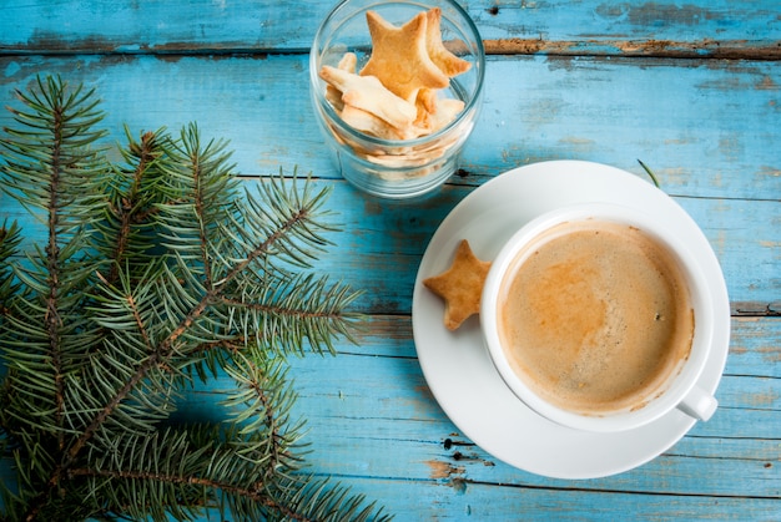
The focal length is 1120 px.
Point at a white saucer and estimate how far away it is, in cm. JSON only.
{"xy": [472, 360], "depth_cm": 54.8}
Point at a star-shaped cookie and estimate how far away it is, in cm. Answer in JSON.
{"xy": [402, 56], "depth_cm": 50.6}
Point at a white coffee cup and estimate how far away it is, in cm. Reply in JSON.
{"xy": [658, 395], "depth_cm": 50.4}
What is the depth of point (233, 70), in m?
0.594
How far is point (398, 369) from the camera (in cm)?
58.1
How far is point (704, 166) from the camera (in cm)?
59.1
